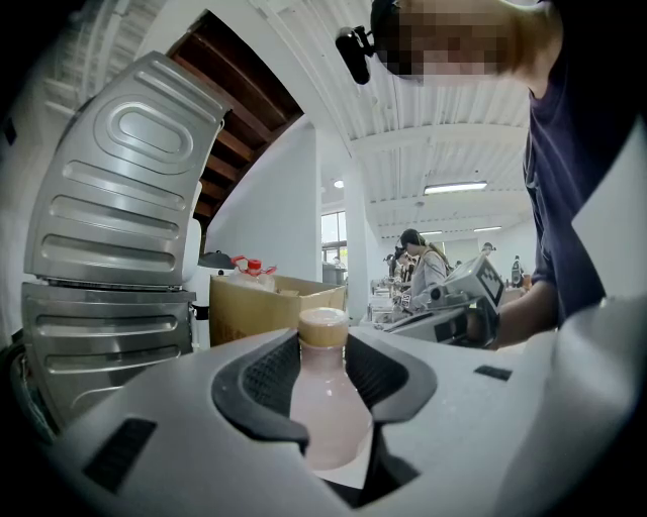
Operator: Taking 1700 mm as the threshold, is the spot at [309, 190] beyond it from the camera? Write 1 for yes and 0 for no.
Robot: 0
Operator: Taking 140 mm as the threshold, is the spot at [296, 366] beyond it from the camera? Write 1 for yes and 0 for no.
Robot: 0
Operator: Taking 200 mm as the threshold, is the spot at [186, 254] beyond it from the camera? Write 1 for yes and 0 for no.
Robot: 1
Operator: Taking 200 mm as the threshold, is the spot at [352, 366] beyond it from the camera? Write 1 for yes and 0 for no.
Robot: 0
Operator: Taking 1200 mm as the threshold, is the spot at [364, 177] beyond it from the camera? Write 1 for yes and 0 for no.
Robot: 1
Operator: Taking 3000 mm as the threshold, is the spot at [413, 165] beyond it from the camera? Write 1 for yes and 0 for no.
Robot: 0
